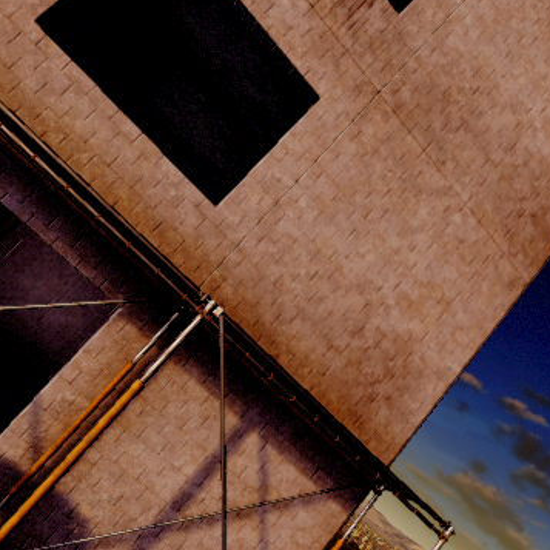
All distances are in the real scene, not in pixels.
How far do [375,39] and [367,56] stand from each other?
0.28 meters

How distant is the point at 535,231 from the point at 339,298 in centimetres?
381

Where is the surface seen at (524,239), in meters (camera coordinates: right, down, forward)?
(4.16, -0.53, 8.42)

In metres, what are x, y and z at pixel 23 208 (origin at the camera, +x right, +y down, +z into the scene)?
(-2.96, -0.74, 5.93)

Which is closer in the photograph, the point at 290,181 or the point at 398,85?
the point at 290,181

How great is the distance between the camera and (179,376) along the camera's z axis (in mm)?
6397

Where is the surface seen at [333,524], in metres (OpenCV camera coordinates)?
(0.88, 3.78, 7.00)

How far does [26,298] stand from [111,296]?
12.3 m

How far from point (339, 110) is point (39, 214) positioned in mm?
4286

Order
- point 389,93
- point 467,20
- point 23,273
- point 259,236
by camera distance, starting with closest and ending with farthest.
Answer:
point 259,236
point 389,93
point 467,20
point 23,273

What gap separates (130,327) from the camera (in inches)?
245

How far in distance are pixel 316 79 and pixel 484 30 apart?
307 cm

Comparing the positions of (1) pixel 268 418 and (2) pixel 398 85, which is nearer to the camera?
(1) pixel 268 418

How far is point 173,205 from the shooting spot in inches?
257

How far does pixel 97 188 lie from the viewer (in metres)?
6.22

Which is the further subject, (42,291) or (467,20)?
(42,291)

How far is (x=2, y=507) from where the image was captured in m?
5.38

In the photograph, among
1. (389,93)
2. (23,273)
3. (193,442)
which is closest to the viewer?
(193,442)

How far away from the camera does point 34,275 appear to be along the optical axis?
16.8 m

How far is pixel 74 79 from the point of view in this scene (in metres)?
6.23

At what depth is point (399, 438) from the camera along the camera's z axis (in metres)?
7.45

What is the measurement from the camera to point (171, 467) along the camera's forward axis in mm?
6282

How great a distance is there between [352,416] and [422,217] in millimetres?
3230
